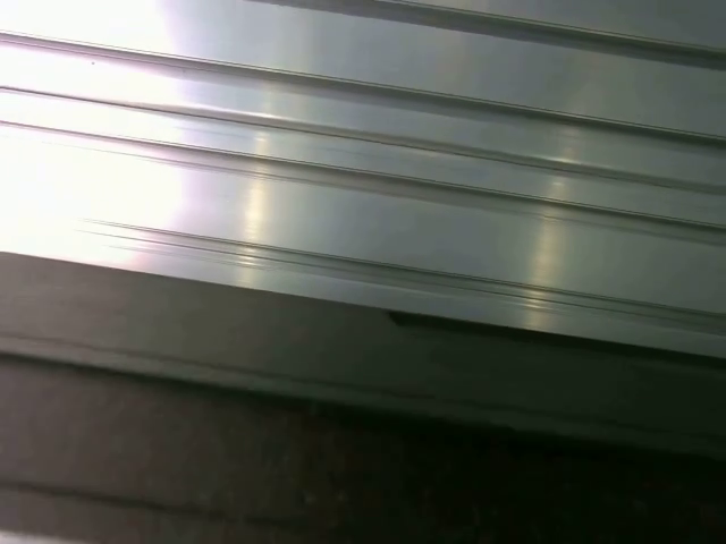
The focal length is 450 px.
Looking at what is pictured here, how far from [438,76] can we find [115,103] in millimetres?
151

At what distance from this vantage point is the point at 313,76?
0.647 feet

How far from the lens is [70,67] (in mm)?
207

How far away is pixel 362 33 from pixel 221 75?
0.214ft

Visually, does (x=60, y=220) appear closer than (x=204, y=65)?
No

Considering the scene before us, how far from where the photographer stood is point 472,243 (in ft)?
0.749

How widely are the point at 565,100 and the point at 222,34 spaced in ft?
0.499

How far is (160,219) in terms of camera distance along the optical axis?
23.0 cm

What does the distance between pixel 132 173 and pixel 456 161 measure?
0.160 meters

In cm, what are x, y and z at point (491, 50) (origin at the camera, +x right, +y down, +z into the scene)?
(5.6, -9.9, 19.2)

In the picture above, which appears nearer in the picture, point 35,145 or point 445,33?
point 445,33

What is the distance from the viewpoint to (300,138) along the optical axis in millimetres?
209

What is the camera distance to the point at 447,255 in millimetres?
231

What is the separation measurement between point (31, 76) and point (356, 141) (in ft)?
0.511

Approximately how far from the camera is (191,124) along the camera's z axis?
0.690 feet

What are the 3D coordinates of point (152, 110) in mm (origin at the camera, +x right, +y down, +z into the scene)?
(-99, -80, 211)

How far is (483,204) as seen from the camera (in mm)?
221

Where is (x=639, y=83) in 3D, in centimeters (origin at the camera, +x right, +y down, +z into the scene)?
(12.0, -8.5, 19.2)

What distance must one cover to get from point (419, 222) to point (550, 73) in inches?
3.44

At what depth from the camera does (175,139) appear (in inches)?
8.40

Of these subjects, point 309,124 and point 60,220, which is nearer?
point 309,124
